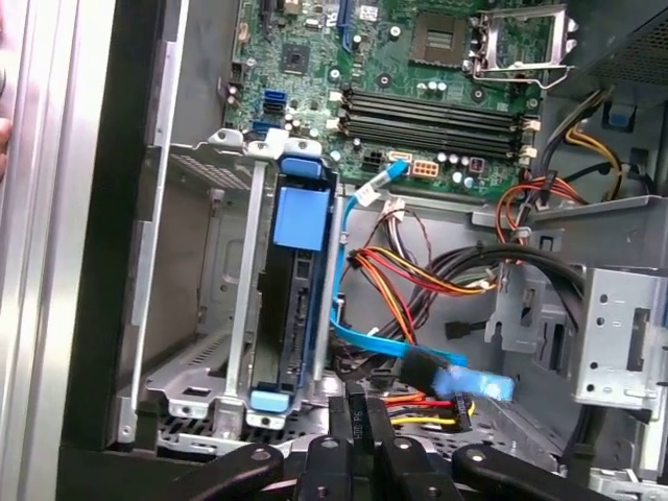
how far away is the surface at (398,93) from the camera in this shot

That's 0.325 metres.

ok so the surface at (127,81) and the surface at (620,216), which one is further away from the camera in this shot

The surface at (620,216) sits farther back.

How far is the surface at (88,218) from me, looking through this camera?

I'd estimate 0.168 metres.

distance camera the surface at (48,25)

Close to 0.338 metres.

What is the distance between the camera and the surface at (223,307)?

Around 0.340 metres.

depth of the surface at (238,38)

Approximately 0.322 metres.

